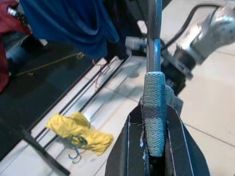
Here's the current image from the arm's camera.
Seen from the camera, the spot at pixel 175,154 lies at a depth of 2.8 inches.
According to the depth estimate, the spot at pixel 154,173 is 3.0 inches from the camera.
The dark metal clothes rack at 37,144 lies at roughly 41.6 inches from the camera.
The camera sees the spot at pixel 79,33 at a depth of 41.7 inches.
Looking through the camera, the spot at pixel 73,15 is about 38.4 inches away.
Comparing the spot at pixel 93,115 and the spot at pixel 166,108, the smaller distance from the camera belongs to the spot at pixel 166,108.
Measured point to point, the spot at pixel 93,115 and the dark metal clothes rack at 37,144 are 11.9 inches apart.
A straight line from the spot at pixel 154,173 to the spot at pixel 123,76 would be 48.5 inches long.
